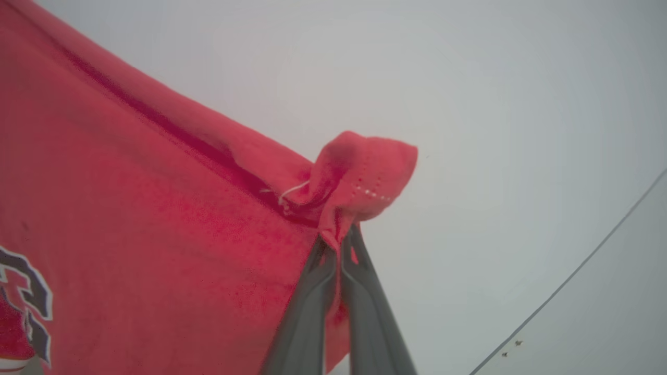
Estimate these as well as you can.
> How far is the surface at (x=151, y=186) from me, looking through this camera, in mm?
Approximately 158 millimetres.
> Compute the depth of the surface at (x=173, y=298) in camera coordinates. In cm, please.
Approximately 16.0 centimetres.
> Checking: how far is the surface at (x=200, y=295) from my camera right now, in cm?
Approximately 15.9 centimetres.
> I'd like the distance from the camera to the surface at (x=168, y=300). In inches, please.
Approximately 6.3 inches.
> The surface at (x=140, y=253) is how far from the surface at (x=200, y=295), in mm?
Approximately 46 millimetres.
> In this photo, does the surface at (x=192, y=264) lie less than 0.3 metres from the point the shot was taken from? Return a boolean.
True
